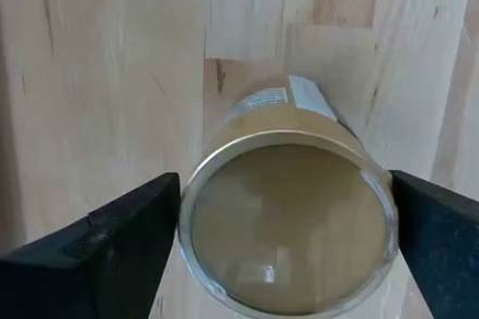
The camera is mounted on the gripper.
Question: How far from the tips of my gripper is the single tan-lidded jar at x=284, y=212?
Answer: 1.5 centimeters.

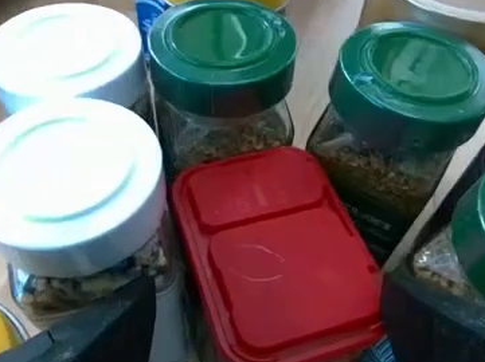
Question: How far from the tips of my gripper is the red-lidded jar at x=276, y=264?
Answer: 0.8 centimeters.

